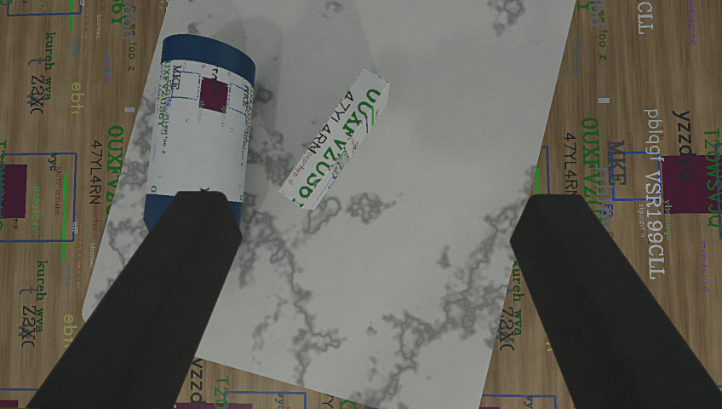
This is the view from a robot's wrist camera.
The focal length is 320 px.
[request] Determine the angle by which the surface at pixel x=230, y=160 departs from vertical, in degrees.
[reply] 25
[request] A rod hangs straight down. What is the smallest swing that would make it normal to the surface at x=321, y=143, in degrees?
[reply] 0
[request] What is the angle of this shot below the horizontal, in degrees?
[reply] 87
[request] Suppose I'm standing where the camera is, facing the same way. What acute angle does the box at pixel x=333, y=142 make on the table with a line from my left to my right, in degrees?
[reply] 55
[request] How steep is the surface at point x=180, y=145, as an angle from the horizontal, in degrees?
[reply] 6
